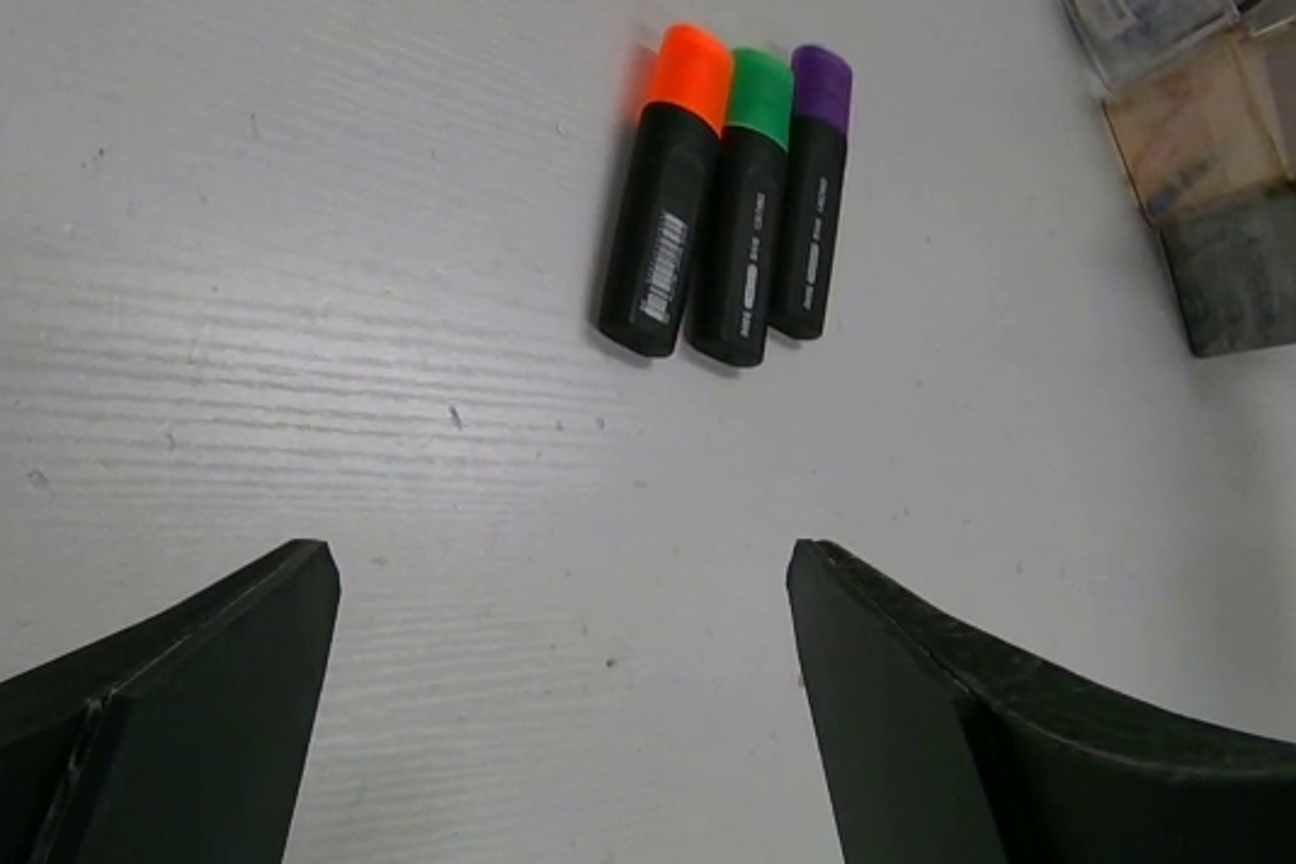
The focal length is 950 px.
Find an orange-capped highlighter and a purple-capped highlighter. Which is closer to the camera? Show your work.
Orange-capped highlighter: pixel (663, 197), depth ≈ 26.3 cm
Purple-capped highlighter: pixel (823, 78), depth ≈ 32.2 cm
Comparison: 26.3 < 32.2
Closer to the camera: orange-capped highlighter
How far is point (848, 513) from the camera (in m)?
0.303
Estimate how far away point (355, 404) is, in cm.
21.1
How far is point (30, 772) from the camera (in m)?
0.066
